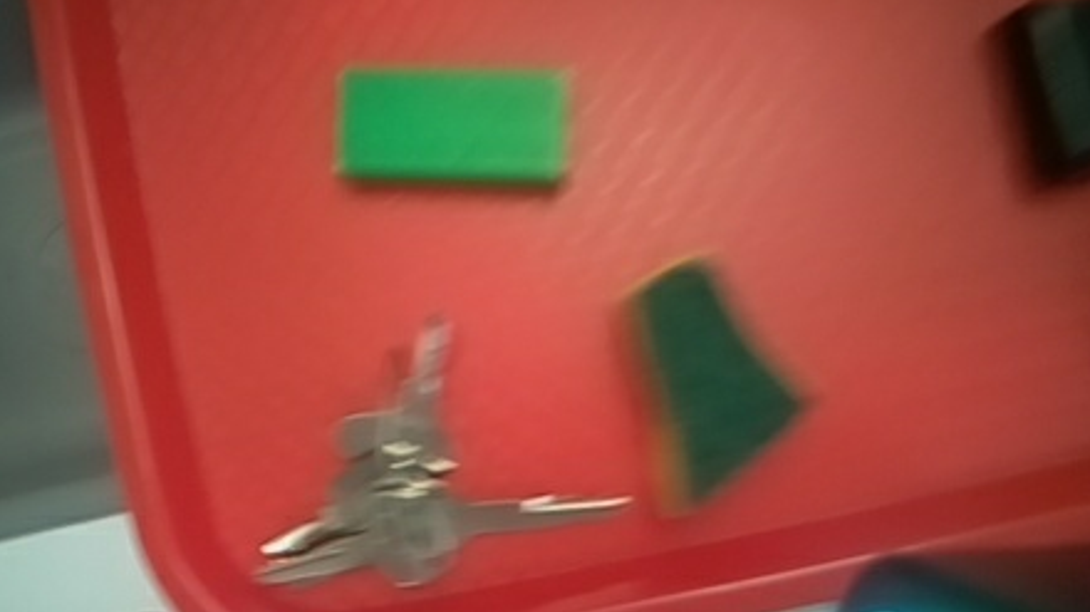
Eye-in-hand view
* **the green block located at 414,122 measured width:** 3.2 centimetres
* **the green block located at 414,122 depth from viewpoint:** 23.6 centimetres
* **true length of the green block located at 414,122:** 6.6 centimetres
